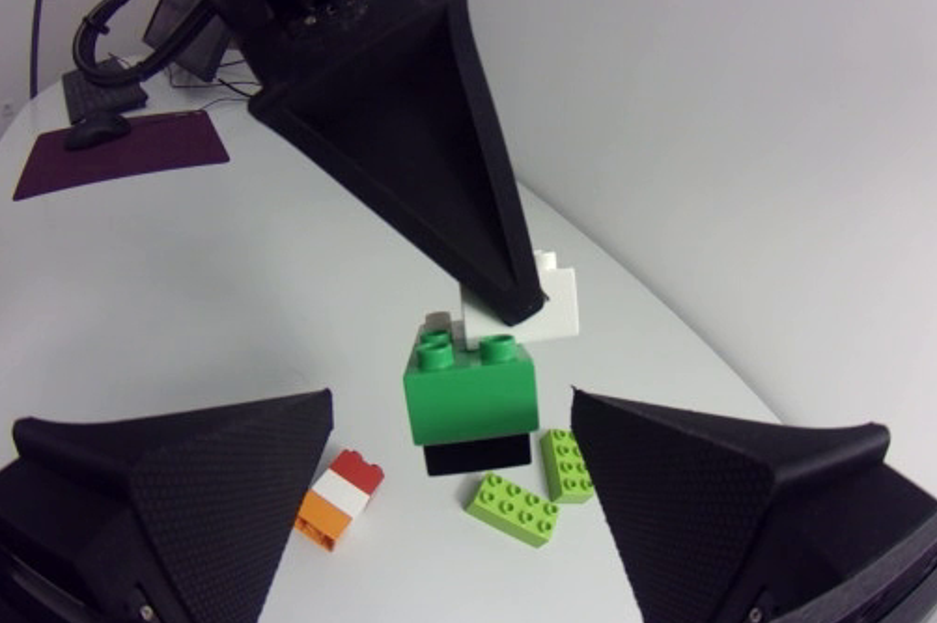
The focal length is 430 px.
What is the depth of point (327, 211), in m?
0.517
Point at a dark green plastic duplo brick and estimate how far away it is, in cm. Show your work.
Location: (467, 387)
Endpoints: (406, 390), (534, 377)
Size in pixels = sqrt((534 - 406)**2 + (390 - 377)**2) = 129 px
Real size ~ 3.1 cm
Depth = focal length * real size / size in pixels = 430 * 3.1 / 129 = 10.3 cm
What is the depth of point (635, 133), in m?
0.625
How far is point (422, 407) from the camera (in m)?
0.101
